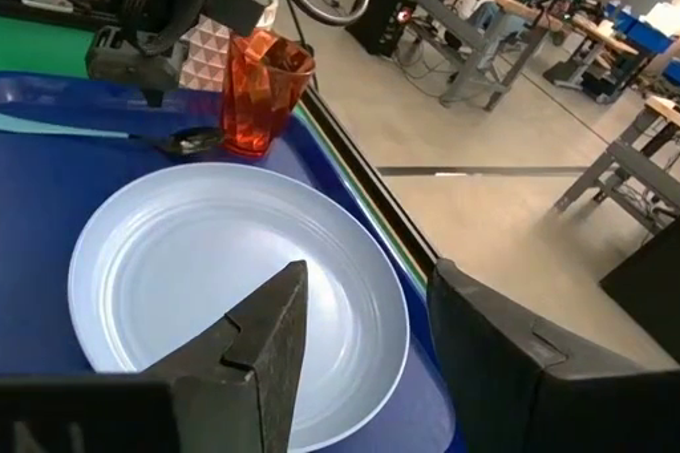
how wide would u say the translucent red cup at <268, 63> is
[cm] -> about 7.7 centimetres
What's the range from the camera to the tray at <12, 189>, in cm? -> about 32.9 centimetres
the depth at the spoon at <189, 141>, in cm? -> about 43.6 centimetres
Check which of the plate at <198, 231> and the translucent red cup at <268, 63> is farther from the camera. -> the translucent red cup
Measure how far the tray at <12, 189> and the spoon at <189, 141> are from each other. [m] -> about 0.156 metres
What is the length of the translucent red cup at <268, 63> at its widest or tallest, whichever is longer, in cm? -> about 13.1 centimetres
